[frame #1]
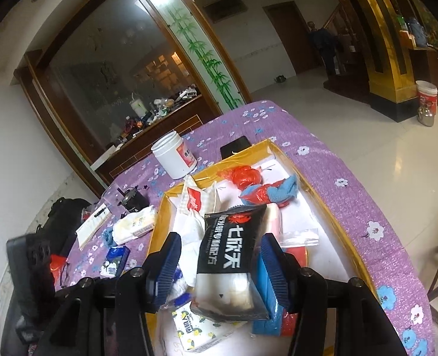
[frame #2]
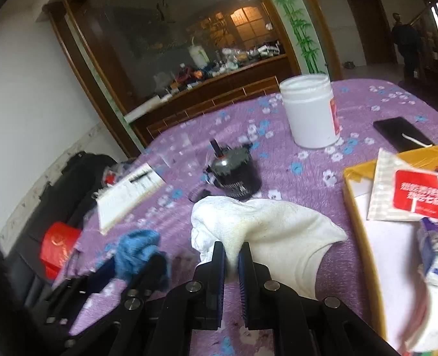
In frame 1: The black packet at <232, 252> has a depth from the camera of 0.140 m.
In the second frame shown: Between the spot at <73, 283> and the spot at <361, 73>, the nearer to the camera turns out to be the spot at <73, 283>.
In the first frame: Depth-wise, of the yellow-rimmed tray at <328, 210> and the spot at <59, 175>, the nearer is the yellow-rimmed tray at <328, 210>.
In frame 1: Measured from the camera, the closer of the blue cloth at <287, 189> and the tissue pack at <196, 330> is the tissue pack.
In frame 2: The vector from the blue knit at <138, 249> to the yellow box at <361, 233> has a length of 0.181 m.
